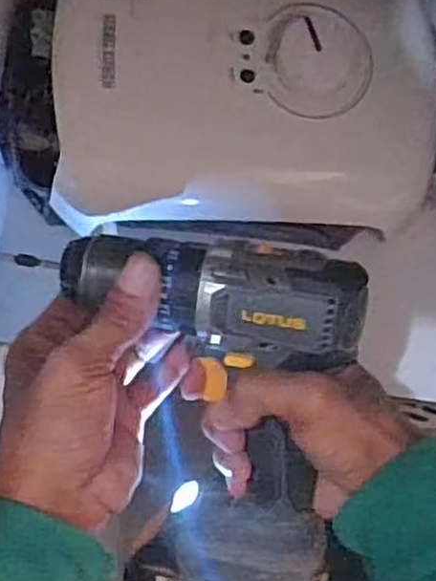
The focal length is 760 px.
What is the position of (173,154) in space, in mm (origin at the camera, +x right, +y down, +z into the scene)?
(-26, -80, 454)

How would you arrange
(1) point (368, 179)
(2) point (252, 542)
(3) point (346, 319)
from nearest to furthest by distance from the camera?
(3) point (346, 319), (2) point (252, 542), (1) point (368, 179)

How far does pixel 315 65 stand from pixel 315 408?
20.1cm

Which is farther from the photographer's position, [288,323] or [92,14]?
[92,14]

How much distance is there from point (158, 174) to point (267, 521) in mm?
210

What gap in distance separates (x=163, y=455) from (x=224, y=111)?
0.30 metres

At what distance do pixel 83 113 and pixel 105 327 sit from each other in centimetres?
14.5

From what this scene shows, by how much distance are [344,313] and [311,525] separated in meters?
0.13

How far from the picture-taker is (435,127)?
47.2 centimetres

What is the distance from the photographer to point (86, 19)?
0.45 metres

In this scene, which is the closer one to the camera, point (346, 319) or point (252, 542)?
point (346, 319)

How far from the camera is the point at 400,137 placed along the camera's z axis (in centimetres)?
46.0

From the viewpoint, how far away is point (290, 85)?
44.5 centimetres

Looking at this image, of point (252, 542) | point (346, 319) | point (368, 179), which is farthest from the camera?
point (368, 179)

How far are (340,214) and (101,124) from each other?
15.4cm

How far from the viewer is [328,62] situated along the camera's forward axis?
1.456 feet

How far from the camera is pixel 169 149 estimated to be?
0.45 m

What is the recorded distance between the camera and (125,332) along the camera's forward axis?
369mm

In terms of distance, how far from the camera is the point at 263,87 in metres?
0.45

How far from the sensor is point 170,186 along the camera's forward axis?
0.46m

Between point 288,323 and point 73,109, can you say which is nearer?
point 288,323

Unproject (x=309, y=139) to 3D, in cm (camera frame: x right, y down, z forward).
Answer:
(5.4, -8.8, 45.2)

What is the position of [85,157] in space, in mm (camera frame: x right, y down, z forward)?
(-77, -77, 450)
